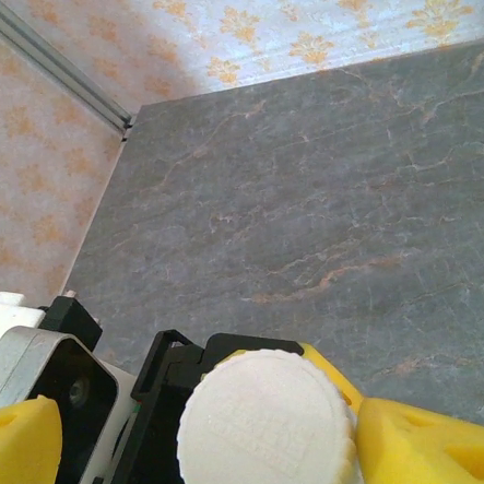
How far to the left or right of where the gripper is pointing is the cap (millimeters)? -> Approximately 12 millimeters to the right.
